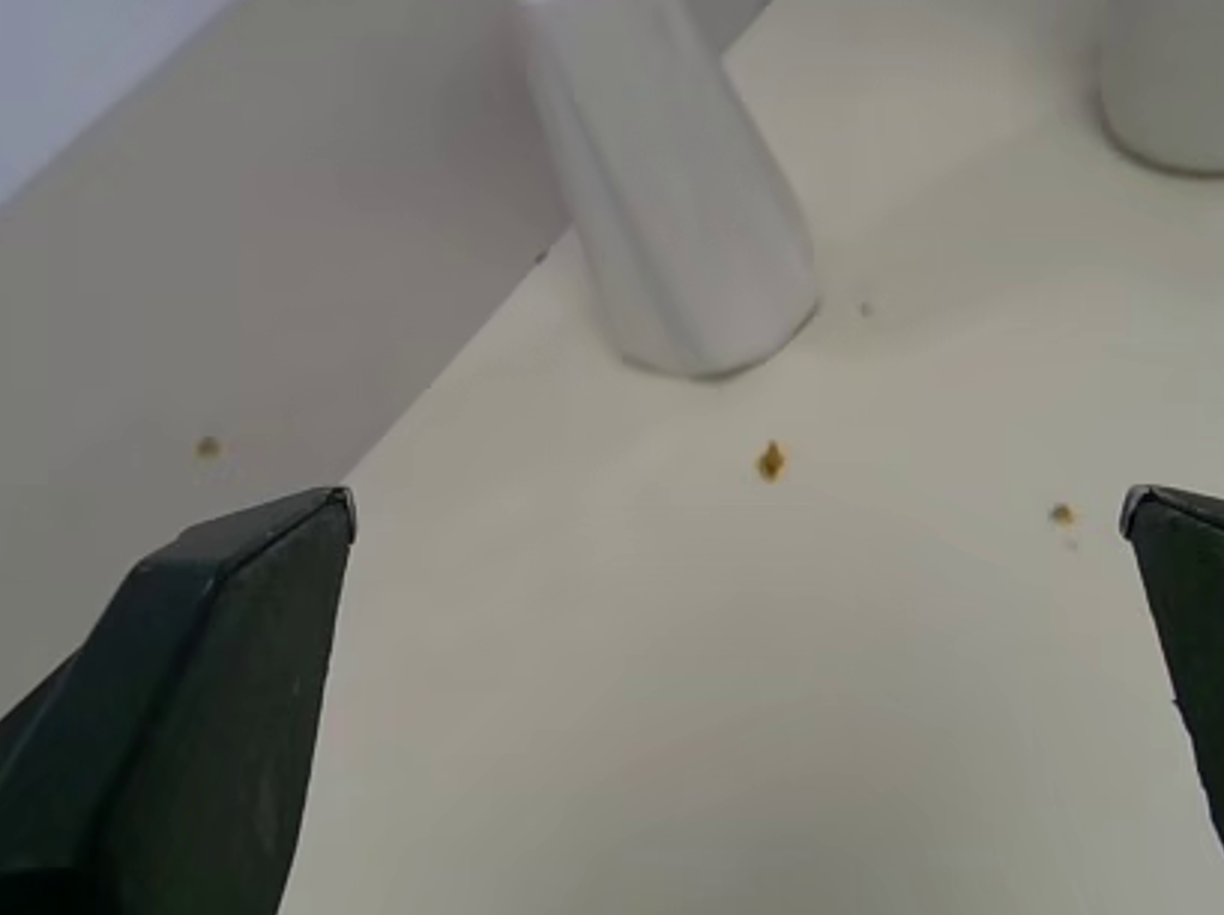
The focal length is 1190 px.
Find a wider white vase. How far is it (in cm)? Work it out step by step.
Location: (692, 228)
Opposite edges: (563, 185), (751, 124)
Size in pixels = √((751 − 563)² + (185 − 124)²) = 198 px
Physical size ≈ 6.0 cm
Distance = focal length × physical size / size in pixels = 1190 × 6.0 / 198 = 36.1 cm
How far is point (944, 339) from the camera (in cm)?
38.3
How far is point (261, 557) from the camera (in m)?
0.082
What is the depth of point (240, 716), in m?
0.076
